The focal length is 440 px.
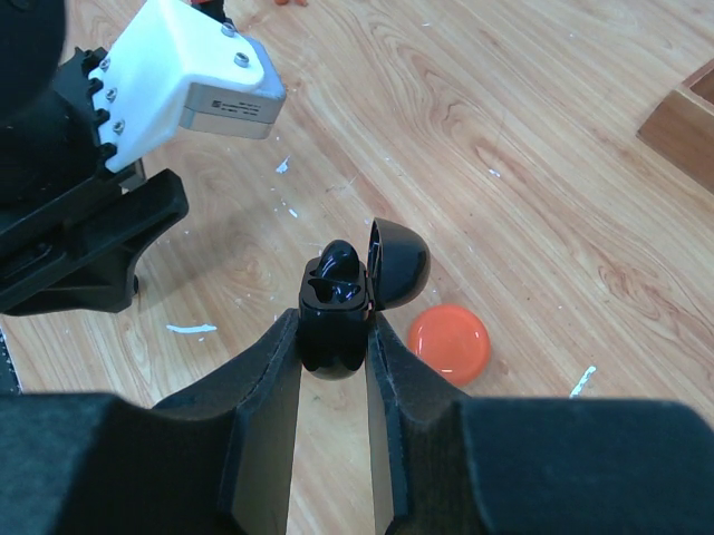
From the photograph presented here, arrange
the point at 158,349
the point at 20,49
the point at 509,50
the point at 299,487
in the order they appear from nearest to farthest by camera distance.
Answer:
the point at 20,49 < the point at 299,487 < the point at 158,349 < the point at 509,50

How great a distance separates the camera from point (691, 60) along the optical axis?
1.165ft

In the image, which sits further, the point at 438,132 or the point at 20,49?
the point at 438,132

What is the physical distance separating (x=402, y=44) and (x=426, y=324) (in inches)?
10.21

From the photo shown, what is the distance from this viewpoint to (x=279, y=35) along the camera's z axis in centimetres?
39.1

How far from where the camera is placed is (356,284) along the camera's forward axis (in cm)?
12.9

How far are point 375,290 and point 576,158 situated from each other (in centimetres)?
27.2

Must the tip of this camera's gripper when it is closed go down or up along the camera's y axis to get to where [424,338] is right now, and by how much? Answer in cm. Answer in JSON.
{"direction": "down", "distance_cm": 2.4}

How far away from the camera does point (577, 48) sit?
36.7 cm

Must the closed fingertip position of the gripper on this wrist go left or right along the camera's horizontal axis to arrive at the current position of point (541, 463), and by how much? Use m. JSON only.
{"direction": "right", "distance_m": 0.020}

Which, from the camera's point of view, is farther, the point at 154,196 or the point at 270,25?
the point at 270,25

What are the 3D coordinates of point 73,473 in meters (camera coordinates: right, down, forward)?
(-0.021, 0.015, 0.031)

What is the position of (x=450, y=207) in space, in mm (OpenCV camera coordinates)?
(69, -41, 313)

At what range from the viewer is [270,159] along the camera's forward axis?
13.27 inches

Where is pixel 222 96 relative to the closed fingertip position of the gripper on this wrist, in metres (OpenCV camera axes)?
(-0.044, -0.084, 0.016)

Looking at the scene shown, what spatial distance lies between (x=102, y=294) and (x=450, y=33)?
346 millimetres

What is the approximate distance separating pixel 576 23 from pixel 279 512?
1.453 ft

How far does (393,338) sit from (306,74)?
317mm

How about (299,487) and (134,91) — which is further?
(299,487)

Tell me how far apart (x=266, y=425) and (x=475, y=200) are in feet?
0.874

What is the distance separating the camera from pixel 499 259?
29.6cm

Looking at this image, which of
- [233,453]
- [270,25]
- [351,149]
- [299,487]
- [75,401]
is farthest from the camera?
[270,25]

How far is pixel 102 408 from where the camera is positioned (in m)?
0.035

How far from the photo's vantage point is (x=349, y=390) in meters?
0.266

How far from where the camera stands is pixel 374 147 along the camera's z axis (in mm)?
337

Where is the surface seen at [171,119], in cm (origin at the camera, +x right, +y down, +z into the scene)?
(-7.0, -5.5, 16.5)

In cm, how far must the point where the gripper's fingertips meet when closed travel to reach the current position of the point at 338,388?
13.1
